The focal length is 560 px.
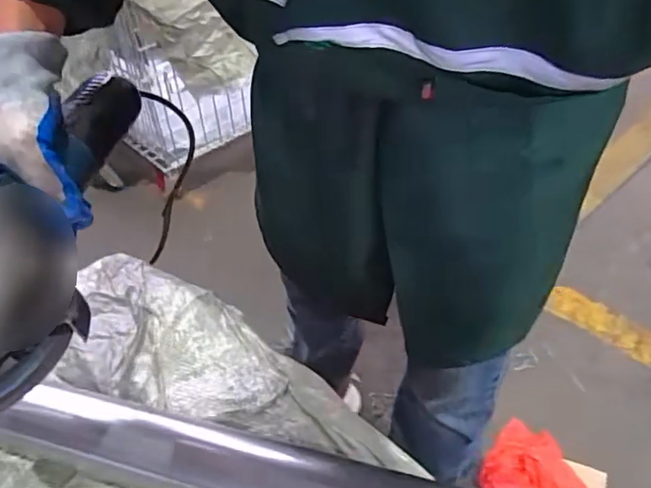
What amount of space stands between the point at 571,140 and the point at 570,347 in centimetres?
87.4

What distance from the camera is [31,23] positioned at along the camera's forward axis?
0.389 m

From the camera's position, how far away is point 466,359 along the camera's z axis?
2.120 feet

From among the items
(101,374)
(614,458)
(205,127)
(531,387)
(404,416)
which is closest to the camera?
(101,374)

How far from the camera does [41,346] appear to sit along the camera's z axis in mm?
347

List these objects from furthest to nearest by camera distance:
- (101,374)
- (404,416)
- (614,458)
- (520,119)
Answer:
(614,458) > (404,416) > (101,374) > (520,119)

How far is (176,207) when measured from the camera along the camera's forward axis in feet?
5.760

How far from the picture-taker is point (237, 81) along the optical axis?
1527 mm

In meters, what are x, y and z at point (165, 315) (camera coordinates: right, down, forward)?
(-0.169, 0.074, 0.580)

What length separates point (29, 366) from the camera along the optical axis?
34.1cm

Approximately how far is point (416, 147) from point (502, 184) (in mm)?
86

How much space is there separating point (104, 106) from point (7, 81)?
9.1 cm

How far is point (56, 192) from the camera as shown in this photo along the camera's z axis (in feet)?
1.196

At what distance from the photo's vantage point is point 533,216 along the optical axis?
539mm

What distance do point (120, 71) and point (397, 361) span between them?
1.056m

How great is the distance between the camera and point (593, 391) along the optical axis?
1.174 m

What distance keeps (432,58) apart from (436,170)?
25.1 centimetres

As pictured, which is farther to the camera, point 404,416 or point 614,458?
point 614,458

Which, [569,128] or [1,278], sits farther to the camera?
[569,128]

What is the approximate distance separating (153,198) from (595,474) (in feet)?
4.346

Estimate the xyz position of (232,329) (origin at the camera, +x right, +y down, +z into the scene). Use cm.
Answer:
(-9.6, 8.6, 56.8)

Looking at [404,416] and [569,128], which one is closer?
[569,128]

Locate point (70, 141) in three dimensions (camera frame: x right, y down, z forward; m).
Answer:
(-0.197, -0.079, 0.413)
